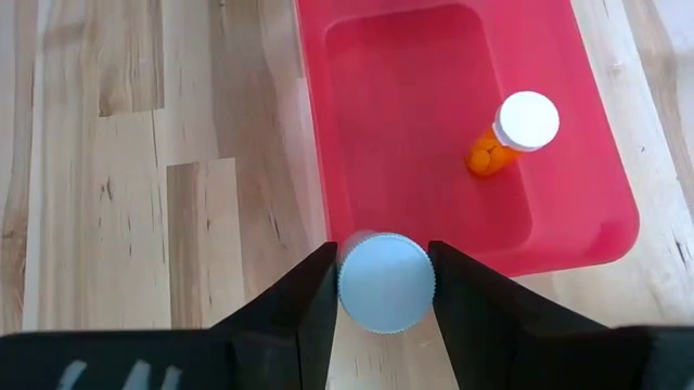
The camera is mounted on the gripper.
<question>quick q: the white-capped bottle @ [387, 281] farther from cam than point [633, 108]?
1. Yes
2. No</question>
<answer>2</answer>
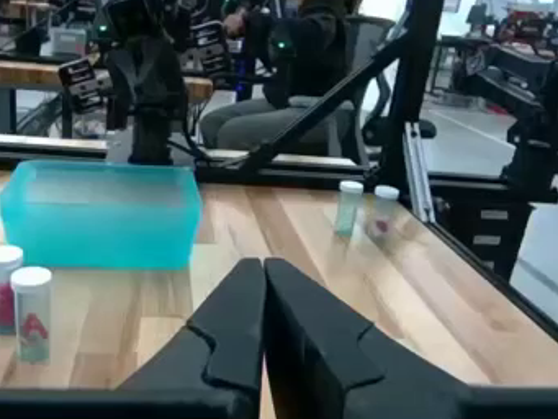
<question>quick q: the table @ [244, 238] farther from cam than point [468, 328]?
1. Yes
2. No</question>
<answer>1</answer>
